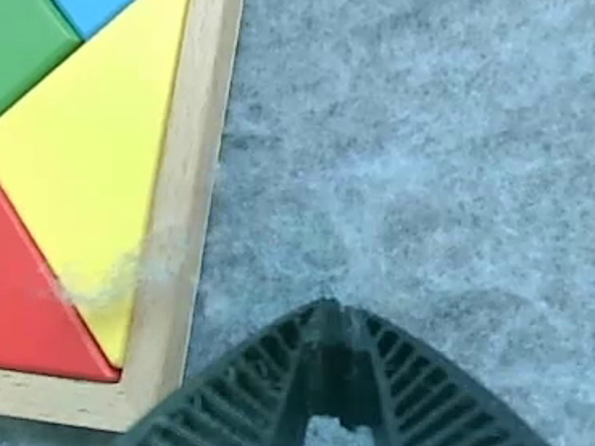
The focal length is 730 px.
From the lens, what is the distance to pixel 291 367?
112 mm

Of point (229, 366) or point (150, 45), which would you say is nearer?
point (229, 366)

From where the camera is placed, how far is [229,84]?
6.85 inches

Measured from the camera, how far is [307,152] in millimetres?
165

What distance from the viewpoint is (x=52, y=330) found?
0.165 metres

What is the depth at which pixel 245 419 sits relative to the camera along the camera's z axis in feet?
0.327

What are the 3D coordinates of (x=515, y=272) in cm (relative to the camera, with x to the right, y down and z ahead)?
(4.4, 1.0, 14.4)

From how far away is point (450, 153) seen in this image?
0.154 meters

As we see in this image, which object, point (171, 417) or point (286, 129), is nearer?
point (171, 417)

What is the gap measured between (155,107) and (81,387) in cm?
6.2

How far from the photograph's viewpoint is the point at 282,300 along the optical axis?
159 mm

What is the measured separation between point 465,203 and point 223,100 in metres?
0.062

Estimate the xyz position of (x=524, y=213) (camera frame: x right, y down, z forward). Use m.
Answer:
(0.047, -0.002, 0.146)

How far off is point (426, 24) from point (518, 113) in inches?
1.21

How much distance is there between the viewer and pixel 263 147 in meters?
0.169

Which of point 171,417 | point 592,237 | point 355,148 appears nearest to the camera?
point 171,417

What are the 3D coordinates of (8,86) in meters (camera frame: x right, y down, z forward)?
(-0.068, -0.033, 0.183)

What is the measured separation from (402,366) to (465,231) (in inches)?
1.86

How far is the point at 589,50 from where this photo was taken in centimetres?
14.9

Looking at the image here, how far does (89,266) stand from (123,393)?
0.028 m

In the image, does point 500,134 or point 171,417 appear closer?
point 171,417

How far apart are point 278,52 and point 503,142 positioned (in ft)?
0.192

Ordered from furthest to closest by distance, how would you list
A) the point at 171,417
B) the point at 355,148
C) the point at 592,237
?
the point at 355,148, the point at 592,237, the point at 171,417
